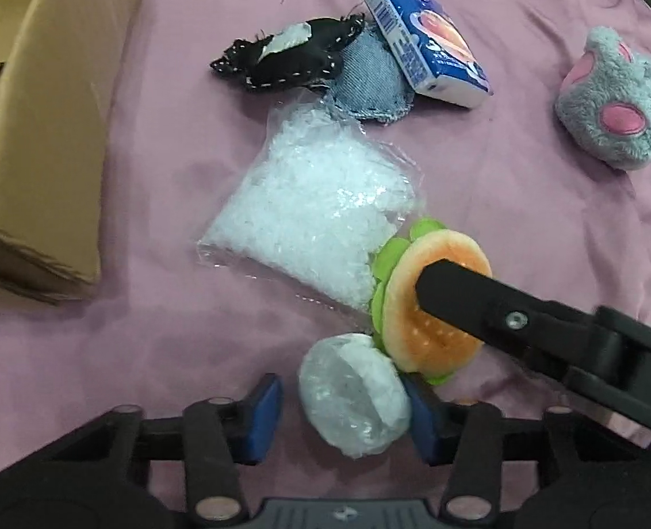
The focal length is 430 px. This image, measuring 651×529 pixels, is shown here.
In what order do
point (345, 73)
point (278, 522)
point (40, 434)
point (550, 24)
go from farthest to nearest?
point (550, 24), point (345, 73), point (40, 434), point (278, 522)

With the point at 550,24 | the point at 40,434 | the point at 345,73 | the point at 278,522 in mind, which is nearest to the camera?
the point at 278,522

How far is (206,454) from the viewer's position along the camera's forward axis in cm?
7.6

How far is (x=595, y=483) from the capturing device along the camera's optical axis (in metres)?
0.056

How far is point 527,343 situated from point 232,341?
0.106 metres

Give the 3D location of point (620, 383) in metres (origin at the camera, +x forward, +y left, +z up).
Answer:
(0.073, -0.063, -0.025)

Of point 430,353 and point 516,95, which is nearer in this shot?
point 430,353

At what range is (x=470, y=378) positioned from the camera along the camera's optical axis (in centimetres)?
16.5

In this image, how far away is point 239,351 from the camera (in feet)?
0.514

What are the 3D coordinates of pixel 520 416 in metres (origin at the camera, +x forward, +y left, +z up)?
(0.171, -0.088, -0.068)

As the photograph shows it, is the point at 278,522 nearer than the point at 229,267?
Yes

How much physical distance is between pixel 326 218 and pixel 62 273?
0.293 ft

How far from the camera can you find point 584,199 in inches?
8.28

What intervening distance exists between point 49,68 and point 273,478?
0.498 feet

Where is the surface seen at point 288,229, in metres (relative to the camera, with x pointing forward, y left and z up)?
(0.151, 0.013, 0.013)

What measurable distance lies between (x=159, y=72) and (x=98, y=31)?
0.182 ft

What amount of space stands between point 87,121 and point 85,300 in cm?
6.8

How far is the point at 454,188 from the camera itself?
190 mm

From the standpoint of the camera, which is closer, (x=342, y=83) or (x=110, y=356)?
(x=110, y=356)

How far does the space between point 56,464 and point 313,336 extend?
11.2 cm

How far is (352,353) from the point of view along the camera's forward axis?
132 mm

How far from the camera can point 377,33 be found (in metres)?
0.185

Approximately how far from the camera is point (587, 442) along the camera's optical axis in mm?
76
